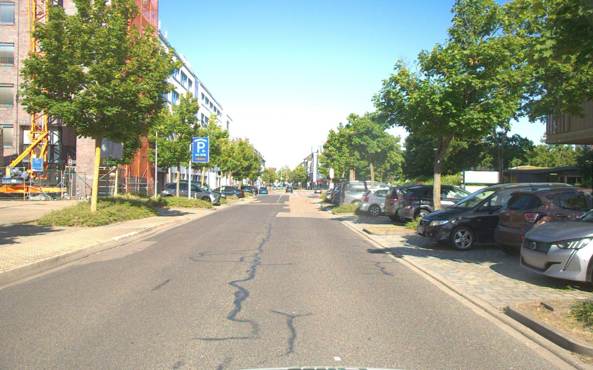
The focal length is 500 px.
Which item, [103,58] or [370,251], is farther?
[103,58]

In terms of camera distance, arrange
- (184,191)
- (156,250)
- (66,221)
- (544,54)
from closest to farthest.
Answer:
(544,54) < (156,250) < (66,221) < (184,191)

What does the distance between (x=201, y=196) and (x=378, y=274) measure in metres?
29.2

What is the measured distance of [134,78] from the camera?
16.5 meters

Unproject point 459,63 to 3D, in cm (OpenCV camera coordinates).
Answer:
(489, -350, 1547)

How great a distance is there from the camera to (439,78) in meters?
16.4

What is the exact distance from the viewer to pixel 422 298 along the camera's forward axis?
7.13 m

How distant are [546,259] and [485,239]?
4.50m

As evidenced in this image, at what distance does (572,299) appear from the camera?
6.41 meters

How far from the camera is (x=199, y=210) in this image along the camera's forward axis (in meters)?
30.2

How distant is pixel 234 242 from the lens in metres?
13.2

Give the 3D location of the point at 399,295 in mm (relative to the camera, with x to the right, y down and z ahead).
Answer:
(1418, 1566, 7225)

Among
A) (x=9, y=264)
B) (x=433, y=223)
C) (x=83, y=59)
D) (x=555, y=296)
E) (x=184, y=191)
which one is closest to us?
(x=555, y=296)

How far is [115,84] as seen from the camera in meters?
15.9

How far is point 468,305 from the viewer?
666 centimetres

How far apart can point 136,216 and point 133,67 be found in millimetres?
6004

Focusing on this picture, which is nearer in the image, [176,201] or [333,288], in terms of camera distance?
[333,288]

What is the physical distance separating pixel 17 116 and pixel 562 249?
42.6m

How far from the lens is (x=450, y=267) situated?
9.52 meters

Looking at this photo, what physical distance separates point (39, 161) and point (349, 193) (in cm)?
2256

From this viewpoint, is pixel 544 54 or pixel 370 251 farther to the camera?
pixel 370 251

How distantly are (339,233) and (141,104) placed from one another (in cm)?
774

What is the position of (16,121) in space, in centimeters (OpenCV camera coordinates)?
(-2289, -462, 4014)
